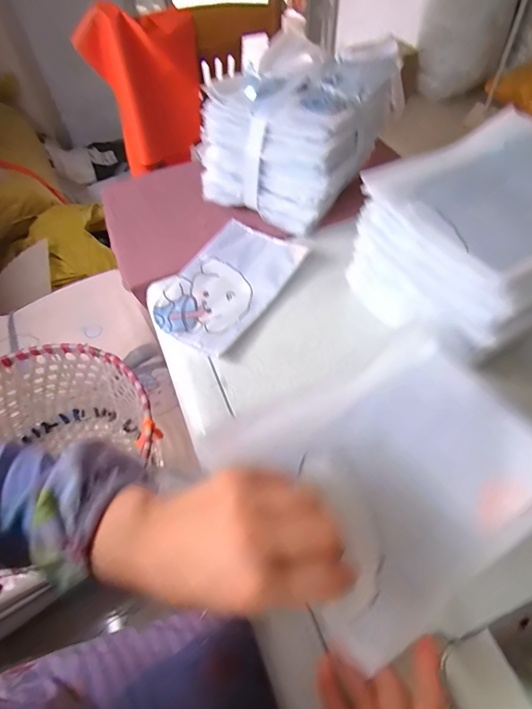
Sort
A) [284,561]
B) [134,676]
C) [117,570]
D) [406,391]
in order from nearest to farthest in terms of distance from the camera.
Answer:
1. [284,561]
2. [117,570]
3. [406,391]
4. [134,676]

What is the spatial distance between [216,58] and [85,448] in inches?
40.70

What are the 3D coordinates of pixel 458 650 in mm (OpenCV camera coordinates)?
(153, 235, 310)

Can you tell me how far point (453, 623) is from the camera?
318 mm

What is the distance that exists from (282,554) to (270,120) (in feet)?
1.653

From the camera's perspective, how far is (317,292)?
1.720 ft

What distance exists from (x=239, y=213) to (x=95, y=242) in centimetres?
106.9

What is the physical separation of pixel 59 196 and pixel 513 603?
5.714ft

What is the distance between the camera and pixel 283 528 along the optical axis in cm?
22.1

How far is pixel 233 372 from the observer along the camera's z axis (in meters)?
0.465

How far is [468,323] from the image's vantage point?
1.175 ft

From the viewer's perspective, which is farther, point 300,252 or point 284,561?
point 300,252

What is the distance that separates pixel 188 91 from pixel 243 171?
1.865 ft

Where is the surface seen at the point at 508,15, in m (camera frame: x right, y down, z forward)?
(1.126, -1.577, 1.814)

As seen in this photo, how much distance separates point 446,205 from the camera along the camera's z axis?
0.381m

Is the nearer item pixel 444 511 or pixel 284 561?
pixel 284 561

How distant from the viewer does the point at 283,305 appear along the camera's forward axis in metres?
0.513

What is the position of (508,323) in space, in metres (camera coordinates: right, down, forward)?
(0.217, -0.028, 0.349)

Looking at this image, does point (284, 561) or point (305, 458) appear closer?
point (284, 561)

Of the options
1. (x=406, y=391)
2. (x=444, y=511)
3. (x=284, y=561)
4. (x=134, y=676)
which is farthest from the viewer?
(x=134, y=676)

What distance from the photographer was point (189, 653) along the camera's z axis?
0.452 m

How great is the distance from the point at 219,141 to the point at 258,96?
75 millimetres

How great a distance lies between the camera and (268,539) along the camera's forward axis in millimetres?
217
